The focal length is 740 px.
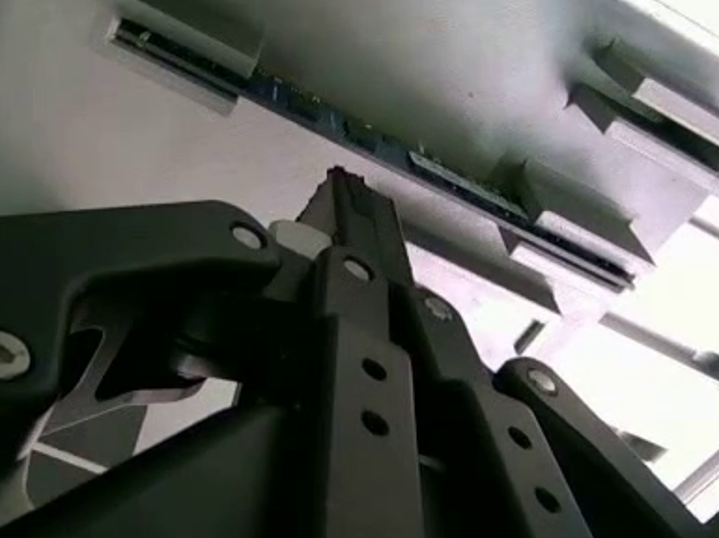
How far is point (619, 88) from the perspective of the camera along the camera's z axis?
0.186 metres

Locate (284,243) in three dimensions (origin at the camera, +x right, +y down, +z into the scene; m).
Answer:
(-0.013, -0.004, 0.131)

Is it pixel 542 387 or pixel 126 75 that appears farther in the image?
pixel 126 75

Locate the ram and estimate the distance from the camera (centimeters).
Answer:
[447,180], 17.9 centimeters

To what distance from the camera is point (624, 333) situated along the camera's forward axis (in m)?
0.238

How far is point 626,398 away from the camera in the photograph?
0.821ft

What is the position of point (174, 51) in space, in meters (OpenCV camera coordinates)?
(-0.039, -0.046, 0.154)

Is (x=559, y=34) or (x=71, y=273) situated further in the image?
(x=559, y=34)

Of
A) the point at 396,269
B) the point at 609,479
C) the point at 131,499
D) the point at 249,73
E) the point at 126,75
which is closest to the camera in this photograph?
the point at 131,499

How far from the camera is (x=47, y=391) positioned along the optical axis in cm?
7.3

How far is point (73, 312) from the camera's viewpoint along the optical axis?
0.088 metres

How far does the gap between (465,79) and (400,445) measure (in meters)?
0.122

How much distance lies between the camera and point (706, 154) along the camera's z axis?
0.575 ft

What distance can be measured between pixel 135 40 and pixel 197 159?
4.4 centimetres

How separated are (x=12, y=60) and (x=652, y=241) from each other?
0.581ft

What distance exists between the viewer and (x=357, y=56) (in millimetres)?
181

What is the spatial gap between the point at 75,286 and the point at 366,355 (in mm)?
38

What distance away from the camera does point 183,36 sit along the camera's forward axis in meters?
0.153
